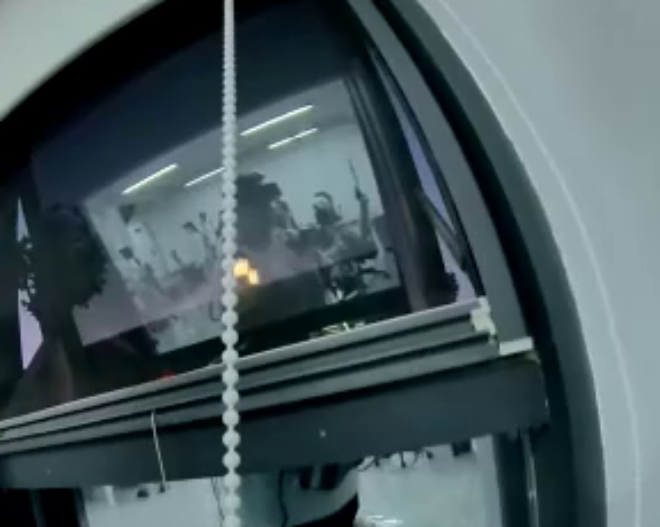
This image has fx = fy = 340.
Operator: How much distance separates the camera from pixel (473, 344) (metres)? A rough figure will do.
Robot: 0.33 m.
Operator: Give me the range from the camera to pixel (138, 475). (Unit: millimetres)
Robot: 327 mm.
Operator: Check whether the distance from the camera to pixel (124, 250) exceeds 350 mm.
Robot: Yes.
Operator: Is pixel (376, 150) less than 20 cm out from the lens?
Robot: No.
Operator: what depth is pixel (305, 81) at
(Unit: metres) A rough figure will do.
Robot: 0.48 m.
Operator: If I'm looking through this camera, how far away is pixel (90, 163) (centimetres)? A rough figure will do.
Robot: 51 cm.
